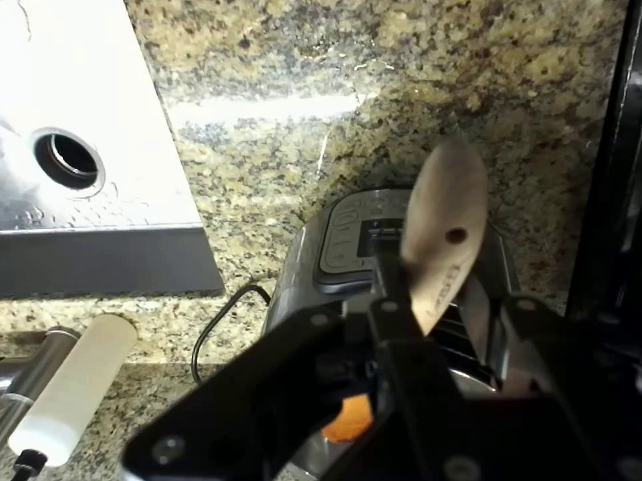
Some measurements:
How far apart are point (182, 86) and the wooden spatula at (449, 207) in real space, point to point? roughly 37.2 cm
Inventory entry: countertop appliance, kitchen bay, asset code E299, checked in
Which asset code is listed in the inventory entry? E299
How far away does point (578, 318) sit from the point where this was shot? roughly 53.2 cm
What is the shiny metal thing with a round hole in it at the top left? It's a stainless steel sink with a drain hole.
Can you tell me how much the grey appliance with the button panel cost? No, I can't tell its price from the photo.
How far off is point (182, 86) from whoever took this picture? roughly 45.0 cm
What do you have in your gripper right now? I'm holding a wooden utensil with a small dark hole in it.
